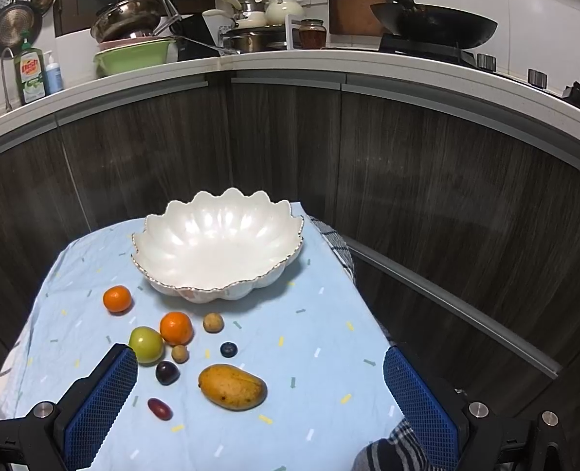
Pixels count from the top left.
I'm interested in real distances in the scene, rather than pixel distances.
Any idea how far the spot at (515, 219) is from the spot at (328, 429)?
Approximately 39 centimeters.
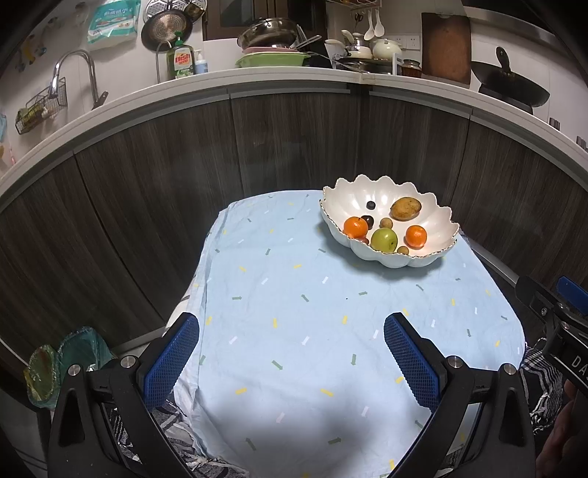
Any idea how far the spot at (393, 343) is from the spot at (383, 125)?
Approximately 71 centimeters.
